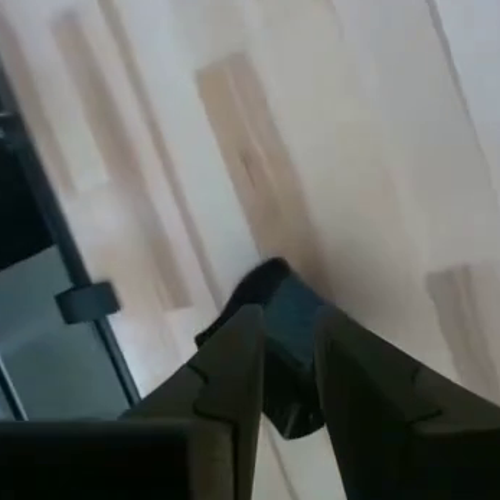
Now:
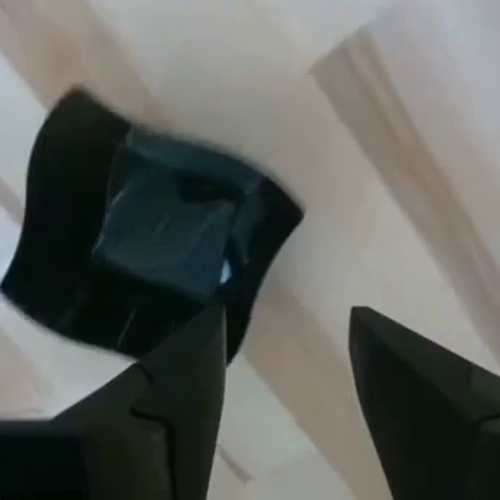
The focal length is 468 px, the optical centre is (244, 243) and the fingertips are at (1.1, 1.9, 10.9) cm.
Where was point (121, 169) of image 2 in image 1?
[277, 297]
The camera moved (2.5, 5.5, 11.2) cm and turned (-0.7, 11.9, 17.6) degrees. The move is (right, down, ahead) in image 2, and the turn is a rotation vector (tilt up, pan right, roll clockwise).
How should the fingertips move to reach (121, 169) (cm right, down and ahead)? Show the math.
Match in image 1: (277, 297)
Lens distortion: small
With the camera's turn undone = (277, 297) rotated by (0.7, -11.9, -17.6) degrees = (195, 294)
Disparity in y = 294 - 169 = 125 px
Pixels from centre = 294 - 243 = 51 px
Depth = (focal length * move down - pixels from centre * move ahead) / disparity = (468 * 5.5 - 51 * 11.2) / 125 = (2574 - 571.2) / 125 = 2002.8 / 125 = 16.0 cm
Right of the camera = (x - centre x) * depth / focal length = (121 - 244) * 16.0 / 468 = -4.2 cm
Down from the camera = (y - centre y) * depth / focal length = (169 - 243) * 16.0 / 468 = -2.5 cm
Offset = (right, down, depth) - fingertips = (-4.2, -2.5, 16.0) - (1.1, 1.9, 10.9) = (-5.3, -4.4, 5.1) cm
Would closing now pinch that exact spot? no
